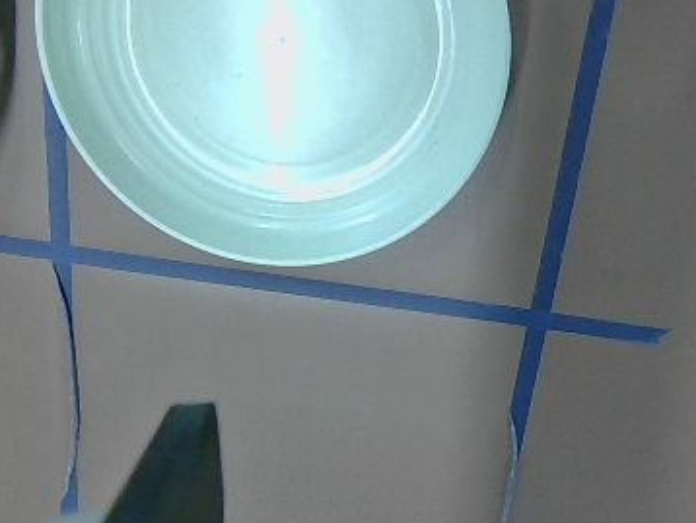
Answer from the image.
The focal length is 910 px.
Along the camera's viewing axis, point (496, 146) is 40.3 cm out.
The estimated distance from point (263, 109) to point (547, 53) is 12.6 cm.
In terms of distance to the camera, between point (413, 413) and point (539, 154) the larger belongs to point (413, 413).
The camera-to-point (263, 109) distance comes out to 40.2 cm.
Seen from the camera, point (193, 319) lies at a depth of 46.7 cm.
